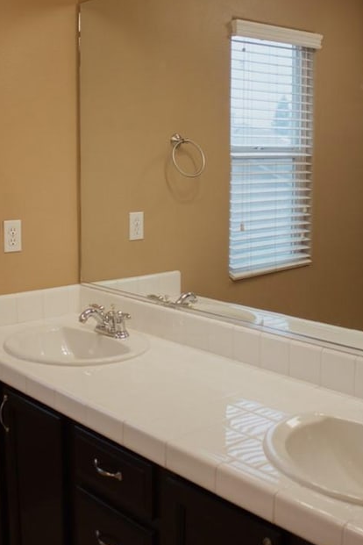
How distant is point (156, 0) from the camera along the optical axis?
241cm

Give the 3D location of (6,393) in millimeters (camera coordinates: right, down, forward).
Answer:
(-555, 383, 2223)

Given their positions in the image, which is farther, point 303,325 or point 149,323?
point 149,323

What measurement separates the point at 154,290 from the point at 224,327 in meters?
0.42

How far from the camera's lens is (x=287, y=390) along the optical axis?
6.27ft

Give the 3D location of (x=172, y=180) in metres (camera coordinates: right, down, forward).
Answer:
(-0.03, -0.33, 2.48)

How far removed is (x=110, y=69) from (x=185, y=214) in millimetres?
687

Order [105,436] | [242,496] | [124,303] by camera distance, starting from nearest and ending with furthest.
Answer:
[242,496] < [105,436] < [124,303]

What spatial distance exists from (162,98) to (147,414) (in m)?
1.23

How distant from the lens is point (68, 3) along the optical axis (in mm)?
2676

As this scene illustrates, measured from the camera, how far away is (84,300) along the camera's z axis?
2.85m

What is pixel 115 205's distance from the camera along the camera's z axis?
271 cm

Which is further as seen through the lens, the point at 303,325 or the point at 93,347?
the point at 93,347

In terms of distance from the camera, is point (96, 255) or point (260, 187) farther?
point (96, 255)

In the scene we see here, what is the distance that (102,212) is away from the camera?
2.75 m

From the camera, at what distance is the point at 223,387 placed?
196cm

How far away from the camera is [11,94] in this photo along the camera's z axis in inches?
101

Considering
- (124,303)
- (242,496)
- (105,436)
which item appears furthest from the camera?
(124,303)

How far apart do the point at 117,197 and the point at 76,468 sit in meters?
1.12

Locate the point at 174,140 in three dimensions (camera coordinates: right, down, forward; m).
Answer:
(-0.03, -0.47, 2.46)

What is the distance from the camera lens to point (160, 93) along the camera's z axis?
2491 mm

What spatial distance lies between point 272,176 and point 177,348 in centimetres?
66

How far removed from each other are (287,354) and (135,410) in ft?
1.67
